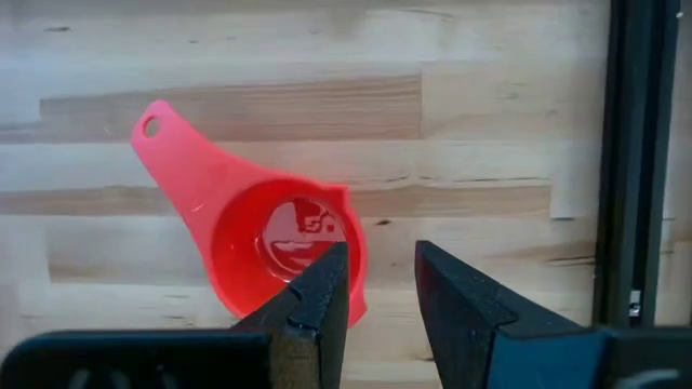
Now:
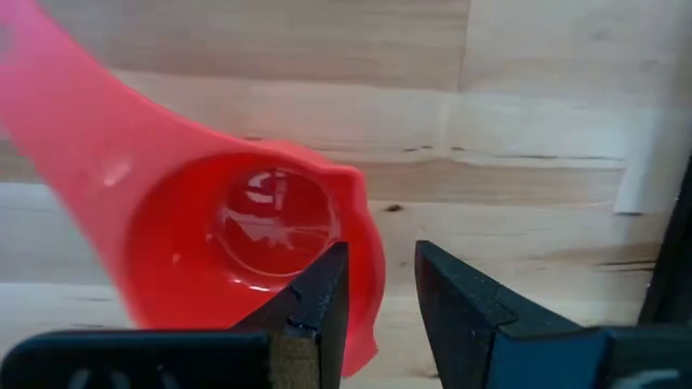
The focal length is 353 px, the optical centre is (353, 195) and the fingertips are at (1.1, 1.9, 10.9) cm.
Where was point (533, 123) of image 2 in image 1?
[477, 157]
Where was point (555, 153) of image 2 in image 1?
[497, 177]
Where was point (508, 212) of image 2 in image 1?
[469, 221]
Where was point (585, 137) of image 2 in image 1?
[516, 164]
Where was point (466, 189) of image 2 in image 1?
[435, 206]
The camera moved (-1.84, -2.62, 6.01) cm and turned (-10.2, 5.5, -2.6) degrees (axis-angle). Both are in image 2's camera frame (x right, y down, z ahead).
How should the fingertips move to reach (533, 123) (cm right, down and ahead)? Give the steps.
In image 1: (477, 157)
Lens distortion: small
Corrected for the turn = (477, 157) rotated by (10.2, -5.5, 2.6) degrees = (447, 99)
Disparity in x = 447 − 533 = -86 px
Pixels from centre = 447 − 353 = 94 px
Depth = (focal length × move right − pixels from centre × move ahead) / disparity = (353 × (-1.84) − 94 × 6.01) / (-86) = (-649.52 − 564.94) / (-86) = -1214.46 / (-86) = 14.1 cm
Right of the camera = (x − centre x) × depth / focal length = (533 − 353) × 14.1 / 353 = 7.2 cm
Down from the camera = (y − centre y) × depth / focal length = (123 − 195) × 14.1 / 353 = -2.9 cm
From the fingertips = (right, down, depth) − fingertips = (7.2, -2.9, 14.1) − (1.1, 1.9, 10.9) = (6.1, -4.8, 3.2) cm
Would closing now pinch that exact spot? no
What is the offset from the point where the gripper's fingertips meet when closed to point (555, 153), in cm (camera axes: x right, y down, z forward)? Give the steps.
In image 1: (497, 177)
Lens distortion: small
Corrected for the turn = (497, 177) rotated by (10.2, -5.5, 2.6) degrees = (464, 120)
Disparity in x = 464 − 555 = -91 px
Pixels from centre = 464 − 353 = 111 px
Depth = (focal length × move right − pixels from centre × move ahead) / disparity = (353 × (-1.84) − 111 × 6.01) / (-91) = (-649.52 − 667.11) / (-91) = -1316.63 / (-91) = 14.5 cm
Right of the camera = (x − centre x) × depth / focal length = (555 − 353) × 14.5 / 353 = 8.3 cm
Down from the camera = (y − centre y) × depth / focal length = (153 − 195) × 14.5 / 353 = -1.7 cm
From the fingertips = (right, down, depth) − fingertips = (8.3, -1.7, 14.5) − (1.1, 1.9, 10.9) = (7.2, -3.6, 3.6) cm
Would closing now pinch that exact spot? no
